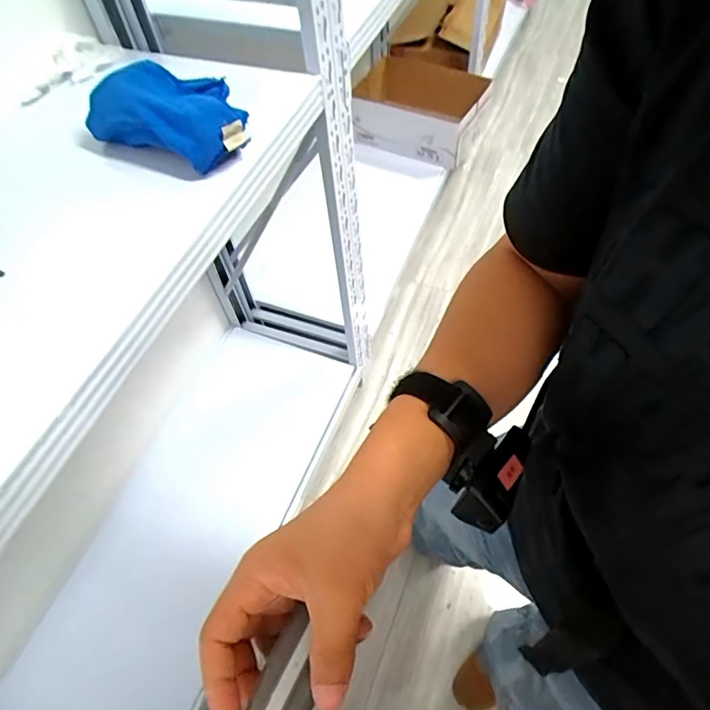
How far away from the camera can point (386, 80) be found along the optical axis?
1.958 metres

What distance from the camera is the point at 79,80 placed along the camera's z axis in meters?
0.759

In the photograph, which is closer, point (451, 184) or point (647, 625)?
point (647, 625)

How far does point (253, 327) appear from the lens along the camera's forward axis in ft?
4.827

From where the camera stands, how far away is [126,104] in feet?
1.968

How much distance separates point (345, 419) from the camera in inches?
55.43

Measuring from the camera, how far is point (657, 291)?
22.4 centimetres

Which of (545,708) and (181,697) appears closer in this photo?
(545,708)

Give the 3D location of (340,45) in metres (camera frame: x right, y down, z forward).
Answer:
(-0.022, -0.469, 0.761)

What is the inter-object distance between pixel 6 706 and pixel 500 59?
8.897 ft

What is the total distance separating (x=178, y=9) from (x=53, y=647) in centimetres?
133.2

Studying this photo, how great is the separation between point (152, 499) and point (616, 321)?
1322 mm

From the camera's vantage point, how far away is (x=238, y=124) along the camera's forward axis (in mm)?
596

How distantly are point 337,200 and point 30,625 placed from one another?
1122 millimetres

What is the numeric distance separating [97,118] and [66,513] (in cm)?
92.1

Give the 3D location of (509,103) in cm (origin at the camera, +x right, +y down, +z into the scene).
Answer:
(69.4, -112.7, 224.8)

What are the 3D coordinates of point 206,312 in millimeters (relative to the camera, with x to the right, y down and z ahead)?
(-406, -117, 1372)

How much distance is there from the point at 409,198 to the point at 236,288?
0.764 meters

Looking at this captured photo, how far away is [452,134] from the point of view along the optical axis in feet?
5.541

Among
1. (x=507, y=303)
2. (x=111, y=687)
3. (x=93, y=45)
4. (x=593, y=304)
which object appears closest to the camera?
(x=593, y=304)

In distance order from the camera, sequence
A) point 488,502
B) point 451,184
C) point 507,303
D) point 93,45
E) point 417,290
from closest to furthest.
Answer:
point 488,502 → point 507,303 → point 93,45 → point 417,290 → point 451,184

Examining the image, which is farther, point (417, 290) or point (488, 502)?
point (417, 290)

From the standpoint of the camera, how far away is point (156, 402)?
4.104 ft
